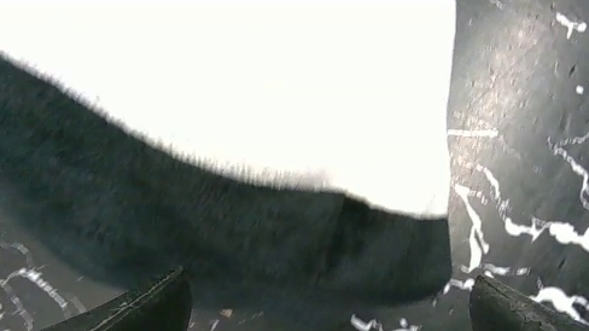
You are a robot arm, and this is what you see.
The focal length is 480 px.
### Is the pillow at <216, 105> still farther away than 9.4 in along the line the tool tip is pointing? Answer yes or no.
no

